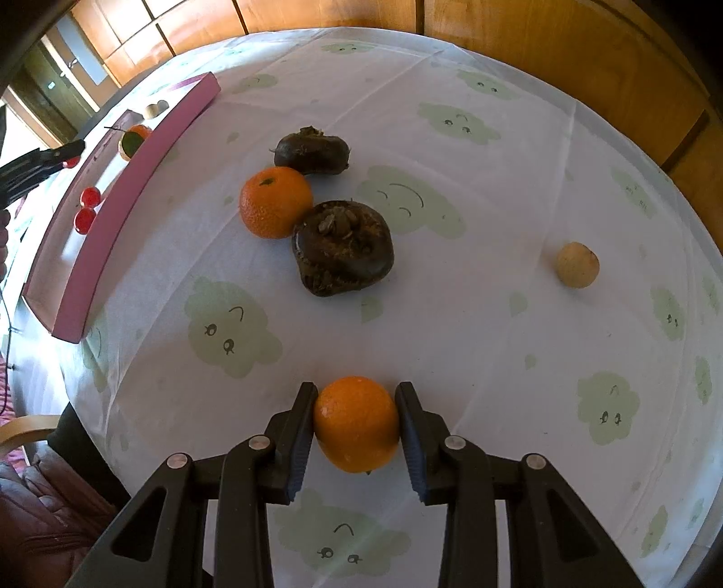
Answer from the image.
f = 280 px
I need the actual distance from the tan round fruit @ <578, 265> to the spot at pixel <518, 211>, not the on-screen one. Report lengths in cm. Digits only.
5.0
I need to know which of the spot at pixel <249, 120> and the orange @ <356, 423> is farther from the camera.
spot at pixel <249, 120>
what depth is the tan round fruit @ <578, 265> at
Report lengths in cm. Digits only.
11.3
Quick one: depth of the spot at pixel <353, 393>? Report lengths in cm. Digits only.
10.2
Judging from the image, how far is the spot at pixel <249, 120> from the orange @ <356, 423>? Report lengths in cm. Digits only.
23.7
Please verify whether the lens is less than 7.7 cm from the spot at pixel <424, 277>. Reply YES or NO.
NO.
